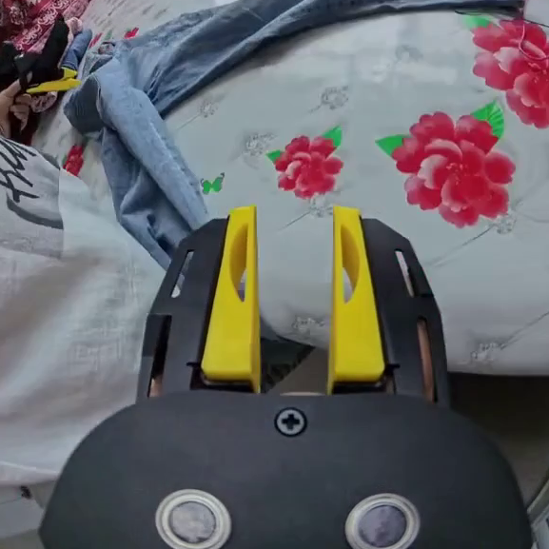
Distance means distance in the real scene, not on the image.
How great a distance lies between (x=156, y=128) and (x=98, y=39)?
2.318 ft

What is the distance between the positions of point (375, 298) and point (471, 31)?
363mm

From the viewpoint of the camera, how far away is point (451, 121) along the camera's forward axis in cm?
19.8

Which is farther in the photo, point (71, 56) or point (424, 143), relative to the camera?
point (71, 56)

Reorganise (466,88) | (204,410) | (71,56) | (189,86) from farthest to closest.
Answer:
(71,56), (189,86), (466,88), (204,410)

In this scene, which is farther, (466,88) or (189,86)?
(189,86)

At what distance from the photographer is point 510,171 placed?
0.582 feet

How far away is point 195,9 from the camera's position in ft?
1.132

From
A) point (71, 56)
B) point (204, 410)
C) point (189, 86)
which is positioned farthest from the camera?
point (71, 56)

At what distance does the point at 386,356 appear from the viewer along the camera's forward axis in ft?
0.219

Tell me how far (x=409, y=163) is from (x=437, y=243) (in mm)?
80

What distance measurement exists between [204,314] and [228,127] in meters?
0.292

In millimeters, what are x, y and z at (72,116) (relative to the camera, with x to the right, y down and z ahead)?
(-443, -310, 409)

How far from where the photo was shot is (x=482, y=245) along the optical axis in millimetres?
192

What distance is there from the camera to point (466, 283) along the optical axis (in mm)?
199

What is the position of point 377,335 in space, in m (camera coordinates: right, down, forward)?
(0.028, 0.018, 0.071)

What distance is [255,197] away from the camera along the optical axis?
0.279 meters

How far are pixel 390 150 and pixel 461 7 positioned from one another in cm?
25.4

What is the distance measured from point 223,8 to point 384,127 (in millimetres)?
392

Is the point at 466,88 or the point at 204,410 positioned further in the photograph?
the point at 466,88

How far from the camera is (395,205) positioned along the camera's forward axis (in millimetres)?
224

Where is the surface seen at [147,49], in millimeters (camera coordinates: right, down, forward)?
(-261, -426, 366)

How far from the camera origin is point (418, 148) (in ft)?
0.700
